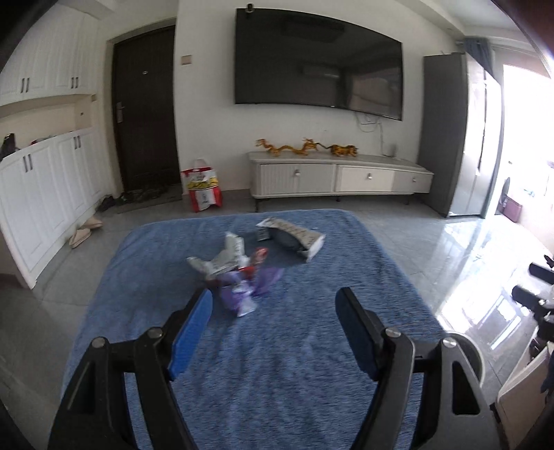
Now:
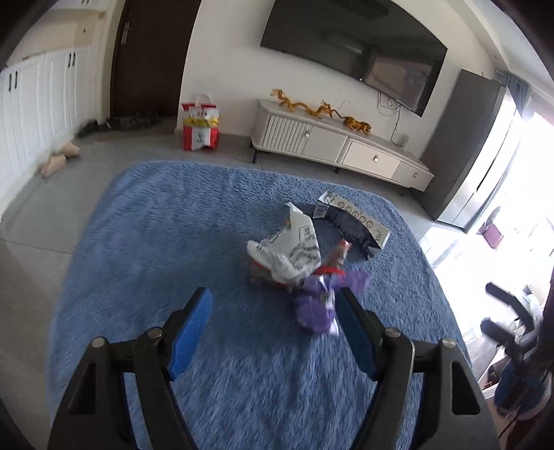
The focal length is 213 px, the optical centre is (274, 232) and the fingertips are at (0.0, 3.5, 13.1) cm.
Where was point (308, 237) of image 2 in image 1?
[235, 251]
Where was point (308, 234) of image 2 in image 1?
[235, 249]
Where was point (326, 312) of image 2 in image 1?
[235, 294]
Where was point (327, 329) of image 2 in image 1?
[238, 308]
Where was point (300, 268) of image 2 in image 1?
[218, 268]
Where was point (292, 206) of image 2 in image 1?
[228, 233]
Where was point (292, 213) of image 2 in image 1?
[227, 237]
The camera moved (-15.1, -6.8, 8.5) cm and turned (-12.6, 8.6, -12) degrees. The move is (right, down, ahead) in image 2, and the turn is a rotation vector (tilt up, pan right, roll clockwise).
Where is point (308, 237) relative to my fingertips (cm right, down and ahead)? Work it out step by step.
Match in image 1: (235, 251)
Lens distortion: small
With the camera's turn undone = (235, 251) rotated by (12.6, -8.6, 12) degrees = (202, 192)
Shift in x = 202 - 308 = -106 px
Pixels from centre = 202 - 274 = -72 px
Depth = (focal length · move right - pixels from centre · move ahead) / shift = (213 · (-15.1) - (-72) · 8.5) / (-106) = (-3216.3 - (-612)) / (-106) = -2604.3 / (-106) = 24.6 cm
Right of the camera = (x - centre x) · depth / focal length = (308 - 274) · 24.6 / 213 = 3.9 cm
Down from the camera = (y - centre y) · depth / focal length = (237 - 232) · 24.6 / 213 = 0.6 cm
From the fingertips = (right, down, depth) - fingertips = (3.9, 0.6, 24.6) - (0.0, 3.5, 13.1) = (3.9, -2.9, 11.5) cm
Is that point where the fingertips would close? no
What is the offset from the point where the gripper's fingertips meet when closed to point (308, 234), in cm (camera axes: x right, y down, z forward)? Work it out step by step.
Match in image 1: (235, 249)
Lens distortion: small
With the camera's turn undone = (235, 249) rotated by (12.6, -8.6, 12) degrees = (202, 189)
Shift in x = 202 - 308 = -106 px
Pixels from centre = 202 - 274 = -72 px
Depth = (focal length · move right - pixels from centre · move ahead) / shift = (213 · (-15.1) - (-72) · 8.5) / (-106) = (-3216.3 - (-612)) / (-106) = -2604.3 / (-106) = 24.6 cm
Right of the camera ≈ 4.0 cm
Down from the camera ≈ 0.1 cm
From the fingertips = (right, down, depth) - fingertips = (4.0, 0.1, 24.6) - (0.0, 3.5, 13.1) = (4.0, -3.4, 11.5) cm
Is that point where the fingertips would close? no
